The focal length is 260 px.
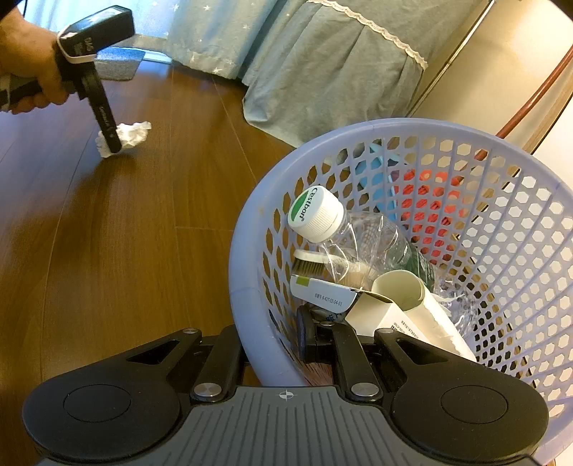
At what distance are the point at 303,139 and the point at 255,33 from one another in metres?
0.408

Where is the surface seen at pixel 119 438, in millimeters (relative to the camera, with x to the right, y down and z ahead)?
(-32, 37, 36)

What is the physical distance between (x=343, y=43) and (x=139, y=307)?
0.642m

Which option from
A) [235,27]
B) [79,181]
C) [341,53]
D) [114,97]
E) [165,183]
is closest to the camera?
[79,181]

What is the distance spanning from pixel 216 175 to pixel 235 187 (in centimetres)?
3.5

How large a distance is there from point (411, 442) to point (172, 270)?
0.256 meters

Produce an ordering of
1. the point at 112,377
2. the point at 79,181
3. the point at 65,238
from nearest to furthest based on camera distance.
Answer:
the point at 112,377 < the point at 65,238 < the point at 79,181

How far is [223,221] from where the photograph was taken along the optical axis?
335mm

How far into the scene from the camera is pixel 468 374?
55 millimetres

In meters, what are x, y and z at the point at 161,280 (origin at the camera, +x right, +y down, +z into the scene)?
(-0.118, 0.028, 0.240)

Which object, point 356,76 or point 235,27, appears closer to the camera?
point 356,76

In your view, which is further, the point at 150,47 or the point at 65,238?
the point at 150,47

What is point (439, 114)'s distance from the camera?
68.7 cm

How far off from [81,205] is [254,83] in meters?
0.574

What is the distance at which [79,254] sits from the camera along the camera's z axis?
0.675 feet

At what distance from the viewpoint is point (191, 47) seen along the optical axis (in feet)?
1.968

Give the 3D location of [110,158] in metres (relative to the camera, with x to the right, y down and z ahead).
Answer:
(-0.243, -0.129, 0.306)

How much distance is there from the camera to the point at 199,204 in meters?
0.334

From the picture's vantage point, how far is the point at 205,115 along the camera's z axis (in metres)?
0.529

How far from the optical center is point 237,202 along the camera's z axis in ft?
1.233

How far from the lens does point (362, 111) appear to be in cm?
56.9

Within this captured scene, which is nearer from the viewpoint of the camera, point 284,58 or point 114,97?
point 114,97

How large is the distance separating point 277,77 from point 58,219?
1.801 feet
